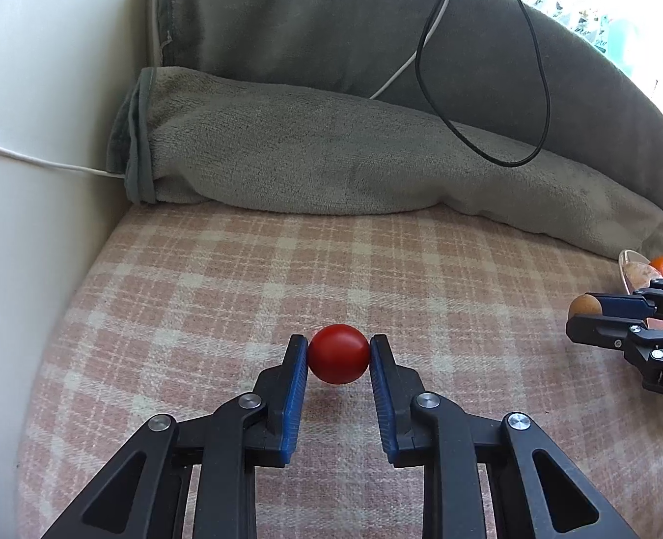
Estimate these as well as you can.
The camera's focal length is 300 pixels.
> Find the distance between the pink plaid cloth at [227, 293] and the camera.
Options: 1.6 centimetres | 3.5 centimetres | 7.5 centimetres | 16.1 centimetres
16.1 centimetres
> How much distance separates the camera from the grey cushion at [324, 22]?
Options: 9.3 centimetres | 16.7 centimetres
16.7 centimetres
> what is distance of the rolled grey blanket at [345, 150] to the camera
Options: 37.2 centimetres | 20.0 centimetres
20.0 centimetres
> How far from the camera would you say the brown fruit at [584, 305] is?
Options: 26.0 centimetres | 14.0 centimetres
14.0 centimetres
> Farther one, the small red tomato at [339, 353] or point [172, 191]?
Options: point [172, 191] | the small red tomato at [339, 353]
point [172, 191]
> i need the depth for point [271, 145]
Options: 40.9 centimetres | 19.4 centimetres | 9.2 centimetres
19.4 centimetres
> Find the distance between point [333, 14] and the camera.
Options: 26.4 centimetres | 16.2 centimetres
16.2 centimetres
